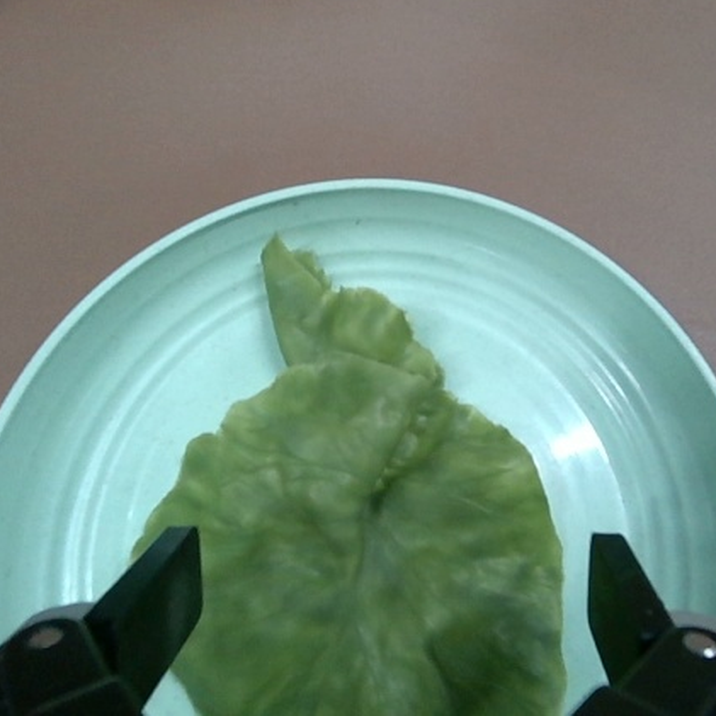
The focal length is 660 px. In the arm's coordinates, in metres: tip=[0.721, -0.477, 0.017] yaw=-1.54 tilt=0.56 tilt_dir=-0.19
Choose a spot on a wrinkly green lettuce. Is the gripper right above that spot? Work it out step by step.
Wrinkly green lettuce: at (381, 546)
Going straight down, the gripper lands at: (394, 566)
Gap right in the image ≈ -0.004 m
Gap up in the image ≈ 0.005 m
Image right, in the arm's axes = (cos(yaw), sin(yaw)) = (cos(-1.54), sin(-1.54)) = (0.031, -1.000)
Image up, in the arm's axes = (-sin(yaw), cos(yaw)) = (1.000, 0.031)
Move = gap right · image right + gap up · image up = -0.004 · (0.031, -1.000) + 0.005 · (1.000, 0.031) = (0.005, 0.004) m
Target = tip + move = (0.721, -0.477) + (0.005, 0.004) = (0.726, -0.473) m
Length of the move = √(0.005² + 0.004²) = 0.006 m
Lined up (within 0.02 m)? 0.006 < 0.02, so yes
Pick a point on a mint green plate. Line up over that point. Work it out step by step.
Mint green plate: at (546, 337)
Going straight down, the gripper lands at: (394, 566)
Gap right in the image ≈ 0.045 m
Gap up in the image ≈ 0.065 m
Image right, in the arm's axes = (cos(yaw), sin(yaw)) = (cos(-1.54), sin(-1.54)) = (0.031, -1.000)
Image up, in the arm's axes = (-sin(yaw), cos(yaw)) = (1.000, 0.031)
Move = gap right · image right + gap up · image up = 0.045 · (0.031, -1.000) + 0.065 · (1.000, 0.031) = (0.066, -0.043) m
Target = tip + move = (0.721, -0.477) + (0.066, -0.043) = (0.787, -0.520) m
Length of the move = √(0.066² + (-0.043)²) = 0.079 m
Lined up to begin with (within 0.02 m)? 0.079 ≥ 0.02, so no
